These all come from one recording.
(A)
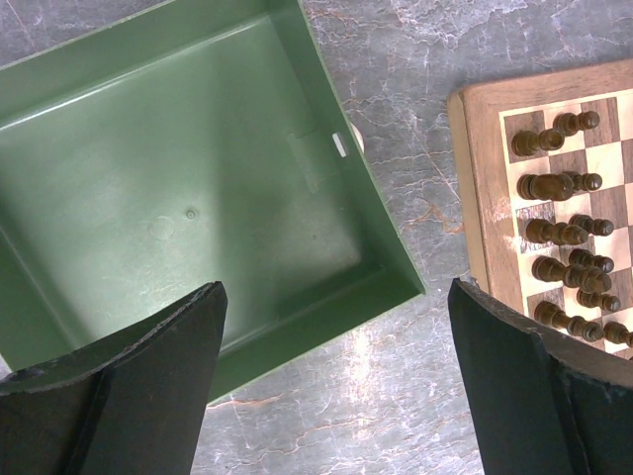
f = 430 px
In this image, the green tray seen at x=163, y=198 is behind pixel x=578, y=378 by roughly nineteen centimetres.
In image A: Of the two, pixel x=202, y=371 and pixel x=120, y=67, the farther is pixel x=120, y=67.
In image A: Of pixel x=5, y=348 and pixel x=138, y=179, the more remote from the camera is pixel x=138, y=179.
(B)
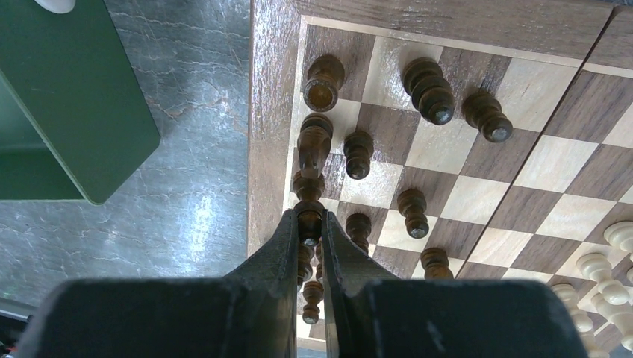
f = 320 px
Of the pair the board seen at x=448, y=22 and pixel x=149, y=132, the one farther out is pixel x=149, y=132.
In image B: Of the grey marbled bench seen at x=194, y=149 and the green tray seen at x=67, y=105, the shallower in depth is the green tray.
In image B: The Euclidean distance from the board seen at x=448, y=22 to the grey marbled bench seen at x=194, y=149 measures sixteen centimetres.
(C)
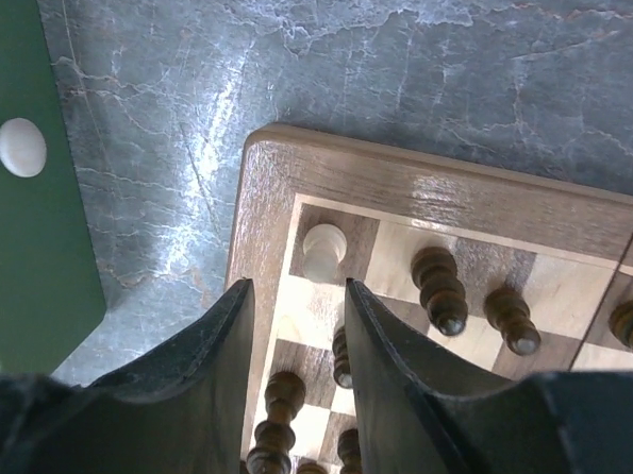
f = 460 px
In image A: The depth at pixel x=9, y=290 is twenty-three centimetres.
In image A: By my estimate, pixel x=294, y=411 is twenty-nine centimetres from the camera.
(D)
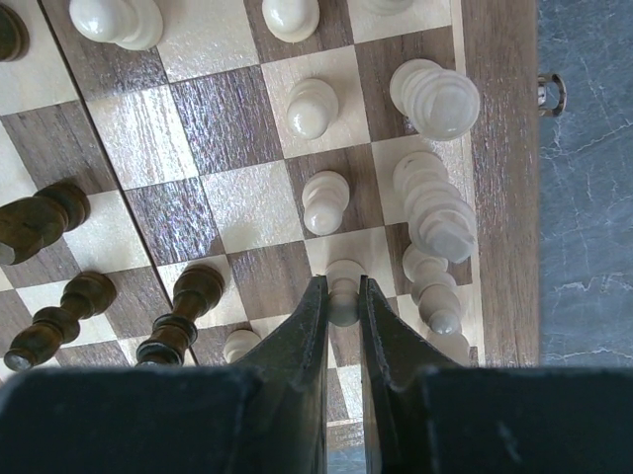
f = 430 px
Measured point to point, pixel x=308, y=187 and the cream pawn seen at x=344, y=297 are four centimetres apart.
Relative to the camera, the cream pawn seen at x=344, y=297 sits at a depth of thirteen centimetres.
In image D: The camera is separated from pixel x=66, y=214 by fifteen centimetres.
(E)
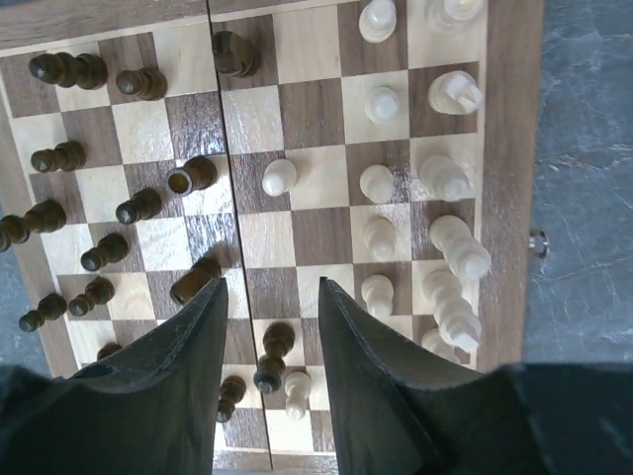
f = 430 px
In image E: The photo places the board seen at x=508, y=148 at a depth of twenty centimetres.
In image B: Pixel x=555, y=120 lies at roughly fifteen centimetres from the camera.
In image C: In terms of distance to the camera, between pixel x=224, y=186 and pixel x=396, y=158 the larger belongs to pixel x=224, y=186.
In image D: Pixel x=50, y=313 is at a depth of fifteen centimetres.
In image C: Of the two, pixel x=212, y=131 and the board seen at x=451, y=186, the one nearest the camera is the board seen at x=451, y=186.
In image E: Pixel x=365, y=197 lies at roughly twenty-one centimetres from the camera.
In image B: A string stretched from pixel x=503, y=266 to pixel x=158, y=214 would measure twenty-five centimetres.
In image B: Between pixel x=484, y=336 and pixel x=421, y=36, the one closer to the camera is pixel x=484, y=336.
